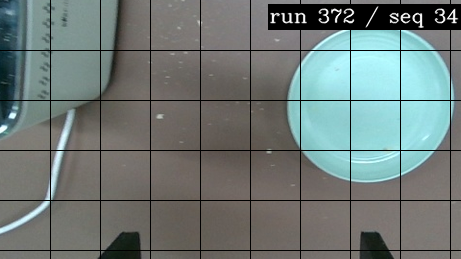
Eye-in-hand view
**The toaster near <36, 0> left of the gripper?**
yes

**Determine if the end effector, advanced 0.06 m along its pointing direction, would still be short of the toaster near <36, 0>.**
yes

